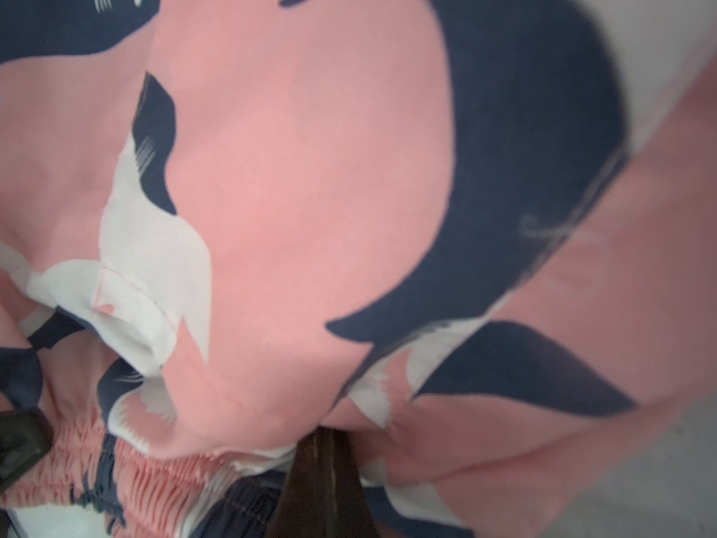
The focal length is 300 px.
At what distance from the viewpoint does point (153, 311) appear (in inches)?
3.42

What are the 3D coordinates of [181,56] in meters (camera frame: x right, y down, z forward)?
(-0.045, -0.050, 0.072)

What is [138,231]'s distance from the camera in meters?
0.08

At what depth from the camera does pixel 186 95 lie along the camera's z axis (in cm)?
7.1

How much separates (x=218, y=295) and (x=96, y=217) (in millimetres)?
65

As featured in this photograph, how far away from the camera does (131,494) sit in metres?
0.10

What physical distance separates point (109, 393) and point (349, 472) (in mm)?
99

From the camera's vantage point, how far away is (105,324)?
0.327ft

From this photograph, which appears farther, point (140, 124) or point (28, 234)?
point (28, 234)

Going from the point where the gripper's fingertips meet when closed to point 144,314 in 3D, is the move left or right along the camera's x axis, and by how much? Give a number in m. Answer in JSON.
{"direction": "left", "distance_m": 0.059}

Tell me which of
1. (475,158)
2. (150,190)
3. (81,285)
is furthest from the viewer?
(81,285)

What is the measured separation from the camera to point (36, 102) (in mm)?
97

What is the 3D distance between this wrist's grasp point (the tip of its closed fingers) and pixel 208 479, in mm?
45

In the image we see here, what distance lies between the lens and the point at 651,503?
0.233 feet

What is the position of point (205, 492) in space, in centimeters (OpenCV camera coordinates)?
(-5.2, 7.0, 9.7)

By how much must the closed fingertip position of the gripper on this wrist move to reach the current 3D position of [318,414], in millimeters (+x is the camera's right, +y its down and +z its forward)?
(-1, -14, -15)

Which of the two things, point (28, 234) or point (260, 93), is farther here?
point (28, 234)

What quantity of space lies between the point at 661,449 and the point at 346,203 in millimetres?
80

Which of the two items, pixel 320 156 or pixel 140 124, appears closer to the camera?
pixel 320 156

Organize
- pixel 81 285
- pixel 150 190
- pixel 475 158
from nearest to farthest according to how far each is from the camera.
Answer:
pixel 475 158, pixel 150 190, pixel 81 285

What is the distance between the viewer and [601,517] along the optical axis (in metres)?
0.07

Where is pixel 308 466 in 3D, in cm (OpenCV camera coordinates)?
(-1.3, 4.5, 7.3)

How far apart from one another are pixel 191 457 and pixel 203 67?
110 millimetres

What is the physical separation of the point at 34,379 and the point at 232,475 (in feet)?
0.34

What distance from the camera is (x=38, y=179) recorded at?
0.10 m

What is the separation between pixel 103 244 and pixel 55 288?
0.122 feet
